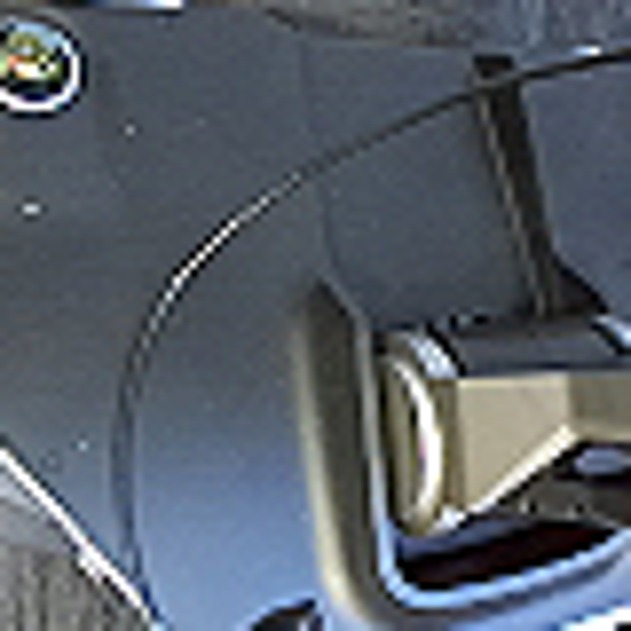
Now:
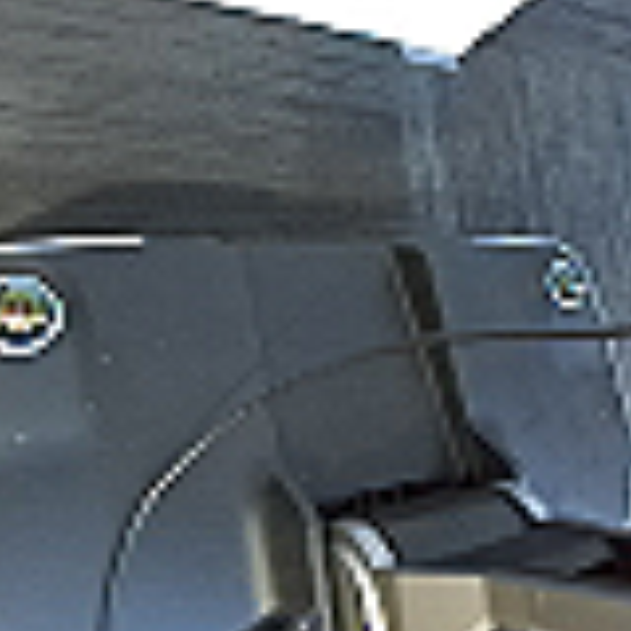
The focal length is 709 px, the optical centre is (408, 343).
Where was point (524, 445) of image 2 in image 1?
[619, 283]
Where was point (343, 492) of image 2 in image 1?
[402, 318]
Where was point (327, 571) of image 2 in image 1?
[378, 390]
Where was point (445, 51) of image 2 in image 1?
out of view
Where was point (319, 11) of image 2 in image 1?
out of view
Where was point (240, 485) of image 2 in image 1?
[284, 290]
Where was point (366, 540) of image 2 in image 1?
[422, 346]
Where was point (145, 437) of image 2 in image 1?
[175, 222]
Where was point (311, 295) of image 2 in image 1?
[377, 97]
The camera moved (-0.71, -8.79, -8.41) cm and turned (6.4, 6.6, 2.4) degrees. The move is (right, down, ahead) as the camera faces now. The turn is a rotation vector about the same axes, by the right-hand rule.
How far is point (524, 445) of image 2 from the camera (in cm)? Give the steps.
In image 1: (619, 283)
Lens distortion: small
With the camera's turn undone = (619, 283) rotated by (-6.4, -6.6, -2.4) degrees = (531, 356)
Shift in y = 356 - 445 = -89 px
Pixels from centre = 356 - 343 = 13 px
Depth = (focal length * move down - pixels from centre * move ahead) / shift = (709 * (-8.79) - 13 * (-8.41)) / (-89) = (-6232.11 - (-109.33)) / (-89) = -6122.78 / (-89) = 68.8 cm
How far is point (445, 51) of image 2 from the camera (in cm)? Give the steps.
In image 1: out of view, so can't triangulate
Depth by eye: about 114.3 cm
